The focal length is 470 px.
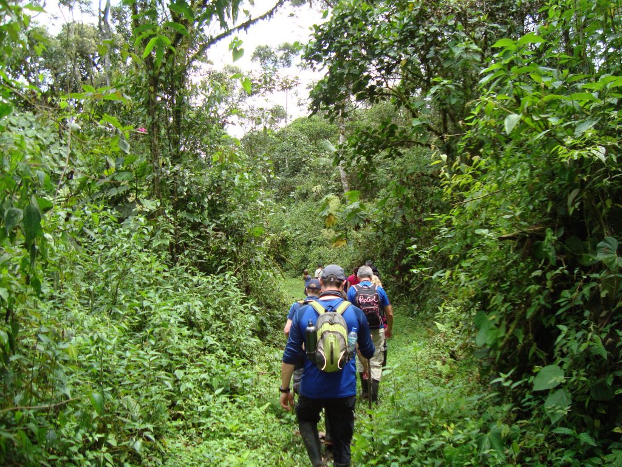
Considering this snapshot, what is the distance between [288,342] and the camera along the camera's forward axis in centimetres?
378

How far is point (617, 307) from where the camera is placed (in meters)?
3.27

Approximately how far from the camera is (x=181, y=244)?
8.38m

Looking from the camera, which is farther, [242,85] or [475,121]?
[475,121]

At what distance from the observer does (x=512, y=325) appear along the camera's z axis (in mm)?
3900

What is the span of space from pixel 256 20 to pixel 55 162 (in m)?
8.28

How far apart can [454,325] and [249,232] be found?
190 inches

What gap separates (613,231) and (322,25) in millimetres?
5872

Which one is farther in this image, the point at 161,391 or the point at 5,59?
the point at 161,391

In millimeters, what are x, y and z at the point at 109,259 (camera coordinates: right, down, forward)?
(-2486, 325, 5785)

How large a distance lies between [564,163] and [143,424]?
13.4 feet

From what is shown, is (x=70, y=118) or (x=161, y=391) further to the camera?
(x=161, y=391)

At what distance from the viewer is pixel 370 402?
5660 millimetres

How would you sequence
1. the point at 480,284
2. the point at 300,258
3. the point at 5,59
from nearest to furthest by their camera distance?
the point at 5,59 → the point at 480,284 → the point at 300,258

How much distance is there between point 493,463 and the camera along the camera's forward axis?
3.34 meters

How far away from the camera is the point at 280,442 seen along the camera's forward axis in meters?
4.85

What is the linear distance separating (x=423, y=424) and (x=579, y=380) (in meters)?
1.35

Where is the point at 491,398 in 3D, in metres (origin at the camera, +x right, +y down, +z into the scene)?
(1.58, 1.45, 4.12)

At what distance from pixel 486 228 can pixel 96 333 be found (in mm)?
3595

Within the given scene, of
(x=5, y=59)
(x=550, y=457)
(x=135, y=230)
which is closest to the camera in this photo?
(x=5, y=59)

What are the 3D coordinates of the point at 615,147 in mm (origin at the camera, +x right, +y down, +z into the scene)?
(2298, -650, 3553)

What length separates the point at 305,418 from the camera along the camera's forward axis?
377 centimetres

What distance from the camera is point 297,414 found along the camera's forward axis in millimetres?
3811
